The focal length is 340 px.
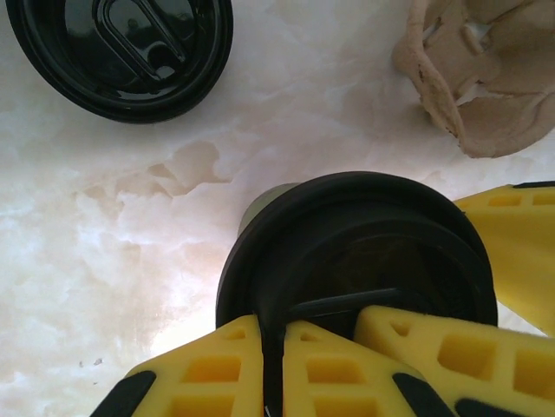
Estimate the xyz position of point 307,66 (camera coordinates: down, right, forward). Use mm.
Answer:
(-83, 21, 196)

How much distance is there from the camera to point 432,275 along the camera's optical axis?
10.0cm

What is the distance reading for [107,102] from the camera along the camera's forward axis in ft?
0.492

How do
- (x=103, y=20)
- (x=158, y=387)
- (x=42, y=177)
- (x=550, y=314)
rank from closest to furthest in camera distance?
(x=158, y=387) → (x=550, y=314) → (x=103, y=20) → (x=42, y=177)

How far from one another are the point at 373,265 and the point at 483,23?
0.640 ft

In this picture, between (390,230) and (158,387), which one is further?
(390,230)

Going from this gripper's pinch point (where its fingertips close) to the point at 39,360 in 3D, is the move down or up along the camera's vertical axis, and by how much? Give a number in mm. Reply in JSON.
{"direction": "down", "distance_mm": 53}

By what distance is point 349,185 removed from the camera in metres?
0.095

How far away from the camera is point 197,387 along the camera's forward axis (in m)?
0.060

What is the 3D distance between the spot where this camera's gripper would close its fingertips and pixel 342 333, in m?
0.019

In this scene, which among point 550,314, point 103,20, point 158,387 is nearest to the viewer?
point 158,387

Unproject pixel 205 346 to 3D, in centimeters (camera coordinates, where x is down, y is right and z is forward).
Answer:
(2.9, -1.5, 7.5)

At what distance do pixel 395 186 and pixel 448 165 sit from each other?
15.0cm

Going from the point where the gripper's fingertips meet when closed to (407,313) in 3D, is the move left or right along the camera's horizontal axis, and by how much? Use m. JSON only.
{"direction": "right", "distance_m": 0.033}

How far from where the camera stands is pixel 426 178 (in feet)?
0.721

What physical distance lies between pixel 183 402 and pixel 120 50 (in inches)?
6.30

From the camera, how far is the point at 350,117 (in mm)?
205

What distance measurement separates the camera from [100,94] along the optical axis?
0.151 m

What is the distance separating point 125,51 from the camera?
161 mm

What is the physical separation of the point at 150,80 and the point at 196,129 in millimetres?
36

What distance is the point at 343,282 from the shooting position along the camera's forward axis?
96 millimetres

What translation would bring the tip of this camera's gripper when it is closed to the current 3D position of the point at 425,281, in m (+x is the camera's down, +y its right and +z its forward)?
(-0.013, 0.045, 0.007)

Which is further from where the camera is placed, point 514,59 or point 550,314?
point 514,59

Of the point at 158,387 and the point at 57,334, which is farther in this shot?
the point at 57,334

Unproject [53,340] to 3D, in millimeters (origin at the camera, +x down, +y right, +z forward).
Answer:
(76, -128, 197)

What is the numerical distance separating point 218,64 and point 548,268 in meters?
0.154

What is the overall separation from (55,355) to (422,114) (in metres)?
0.266
